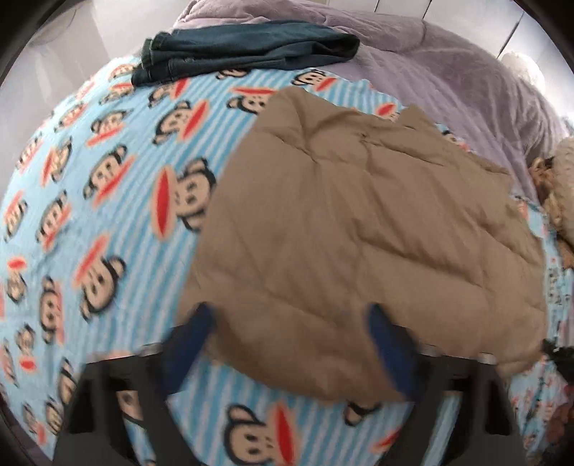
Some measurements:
Quick one: depth of the tan quilted garment near (358, 229)? Answer: 6.1 inches
Quick one: depth of the spot at (323, 353)? Answer: 5.4 inches
Quick one: depth of the spot at (344, 128)? Answer: 7.5 inches
Quick one: depth of the blue monkey-print blanket near (107, 200)? Answer: 7.3 inches
Quick one: depth of the spot at (427, 214)? Answer: 6.1 inches
Quick one: depth of the spot at (390, 300)? Answer: 5.5 inches
Next: the spot at (195, 79) or the spot at (419, 85), which is closer to the camera? Answer: the spot at (195, 79)
How far away does the spot at (282, 157) sit from the point where this was shot? Answer: 6.8 inches
